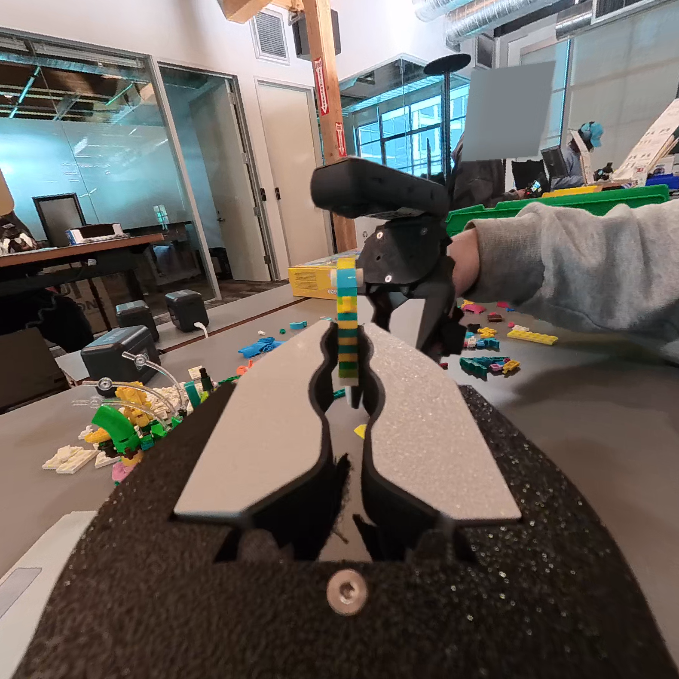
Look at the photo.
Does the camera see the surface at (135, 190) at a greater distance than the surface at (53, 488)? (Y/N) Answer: Y
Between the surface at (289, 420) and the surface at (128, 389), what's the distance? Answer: ~0.23 m
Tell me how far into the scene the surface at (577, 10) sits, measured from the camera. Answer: ~4.90 m
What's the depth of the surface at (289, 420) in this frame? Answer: ~0.08 m
